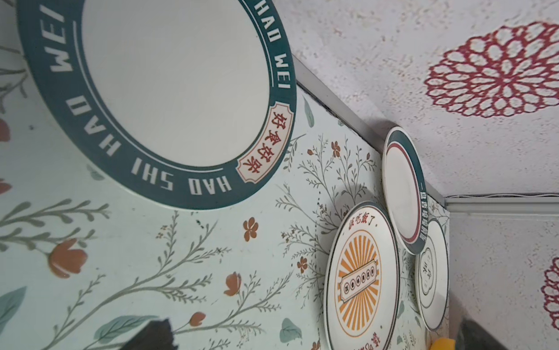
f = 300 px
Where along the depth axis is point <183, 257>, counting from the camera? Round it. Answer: I'd estimate 21 cm.
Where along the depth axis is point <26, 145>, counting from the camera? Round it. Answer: I'd estimate 15 cm.
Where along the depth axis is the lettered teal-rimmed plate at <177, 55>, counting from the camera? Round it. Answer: I'd estimate 20 cm.
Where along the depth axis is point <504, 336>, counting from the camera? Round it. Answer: I'd estimate 61 cm.
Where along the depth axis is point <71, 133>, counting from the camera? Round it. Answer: I'd estimate 15 cm.
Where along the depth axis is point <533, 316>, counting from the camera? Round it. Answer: I'd estimate 59 cm.
